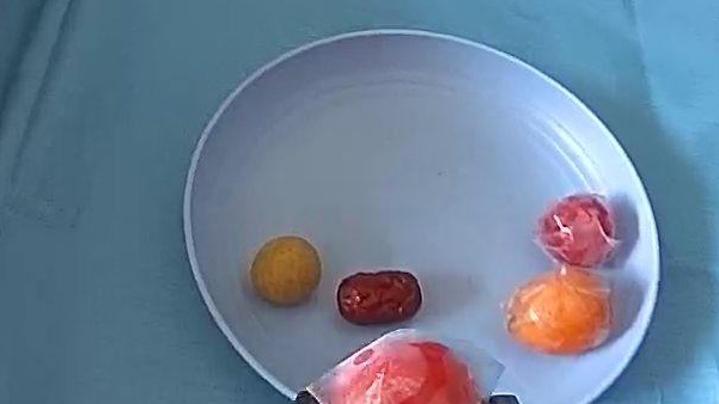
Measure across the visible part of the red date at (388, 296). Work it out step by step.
Real size: about 3.2 cm
Endpoints: (336, 301), (421, 294)
Apparent size = sqrt((421 - 336)^2 + (301 - 294)^2) = 85 px
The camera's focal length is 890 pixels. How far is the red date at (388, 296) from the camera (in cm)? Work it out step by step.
Distance from the camera = focal length * real size / apparent size = 890 * 3.2 / 85 = 33.5 cm
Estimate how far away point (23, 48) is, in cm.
37.8
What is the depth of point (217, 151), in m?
0.353
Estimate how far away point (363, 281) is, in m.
0.337
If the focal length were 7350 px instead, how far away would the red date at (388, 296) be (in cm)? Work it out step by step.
Distance from the camera = focal length * real size / apparent size = 7350 * 3.2 / 85 = 276.7 cm
